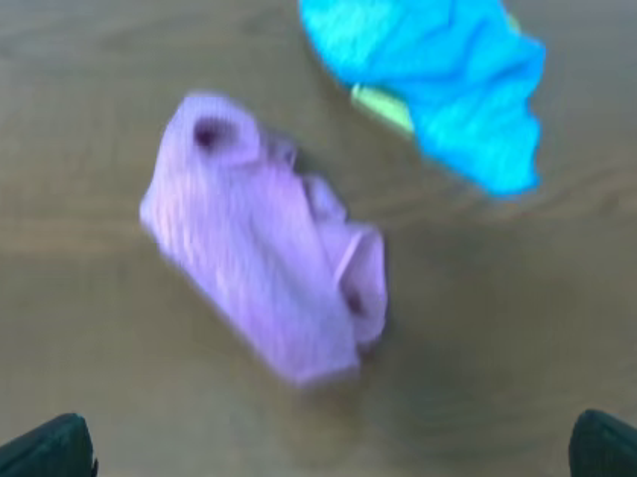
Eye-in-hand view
[request] The distance from the gripper fingertips to the purple cloth located at (x=244, y=219) is what? Answer in a sentence.
[reply] From the fingertips, the distance to the purple cloth located at (x=244, y=219) comes to 220 mm.
[request] Am I supposed to move up or down in my camera frame to point at the blue cloth located at (x=437, y=50)? Answer in a sentence.
[reply] For the jaws to point directly at the blue cloth located at (x=437, y=50), the camera frame direction is up.
[request] Does the blue cloth located at (x=437, y=50) lie left or right of the jaws? Answer in a sentence.
[reply] In this image, the blue cloth located at (x=437, y=50) sits on the gripper's right.
[request] With 200 mm more along my pointing direction, would I still be short of the blue cloth located at (x=437, y=50)? Reply YES or NO.
[reply] YES
